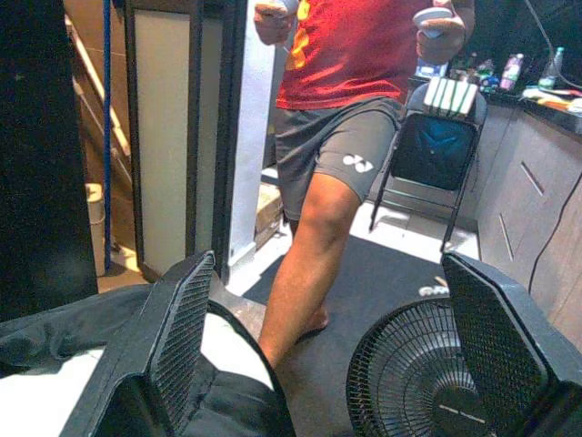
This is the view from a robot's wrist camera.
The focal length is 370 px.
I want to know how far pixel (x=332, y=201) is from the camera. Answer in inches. 29.0
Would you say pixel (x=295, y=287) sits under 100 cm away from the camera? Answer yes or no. yes
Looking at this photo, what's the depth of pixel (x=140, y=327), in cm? 7.6
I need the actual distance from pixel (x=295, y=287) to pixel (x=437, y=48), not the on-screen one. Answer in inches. 22.7
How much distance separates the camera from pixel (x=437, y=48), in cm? 75.4
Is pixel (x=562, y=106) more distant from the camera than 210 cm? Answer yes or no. no
